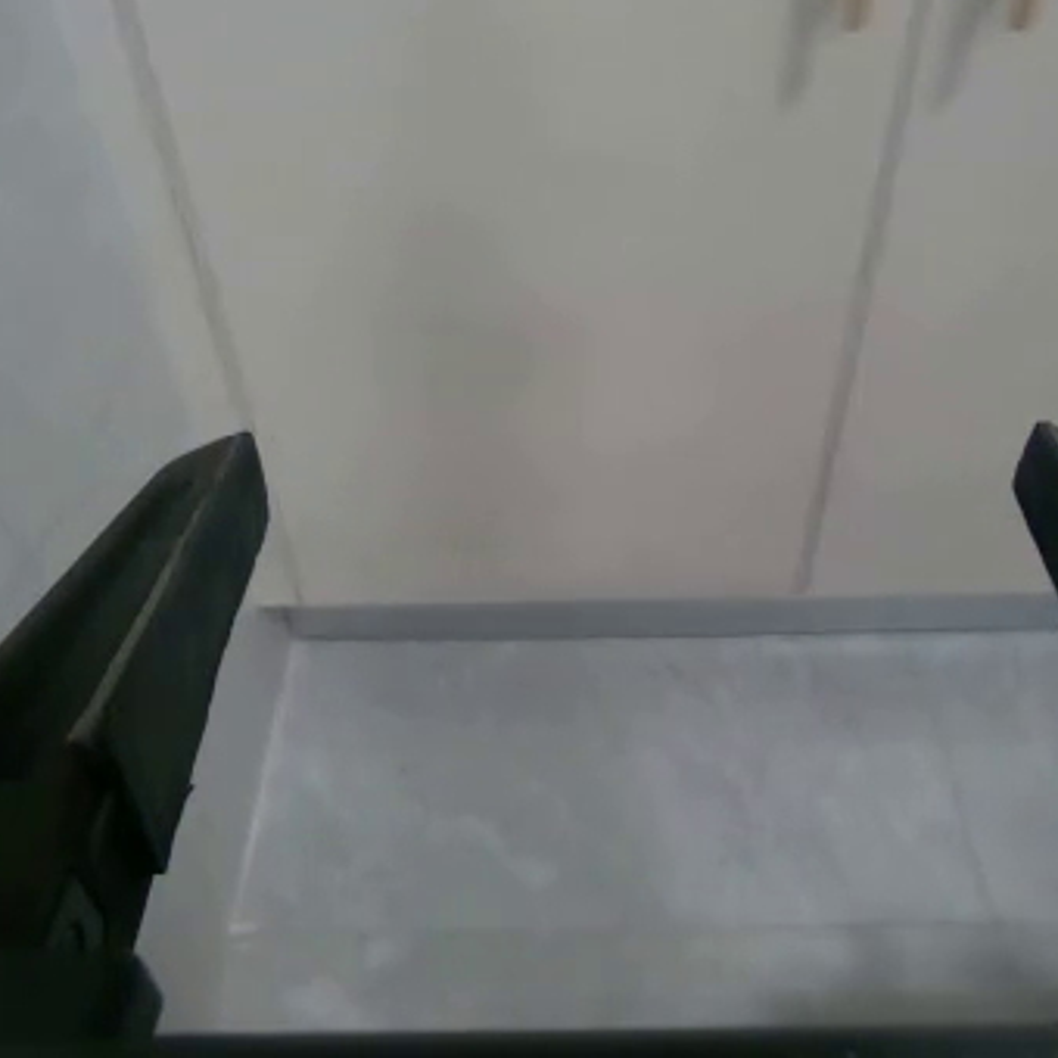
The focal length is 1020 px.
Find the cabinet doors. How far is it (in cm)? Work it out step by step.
Location: (608, 250)
Edges: (219, 270), (860, 270)
Apparent span = 860 - 219 = 641 px
Real span ~ 37.9 cm
Depth = focal length * real span / apparent span = 1020 * 37.9 / 641 = 60.3 cm
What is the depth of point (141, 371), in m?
0.59
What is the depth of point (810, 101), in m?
0.53
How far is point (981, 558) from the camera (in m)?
0.79
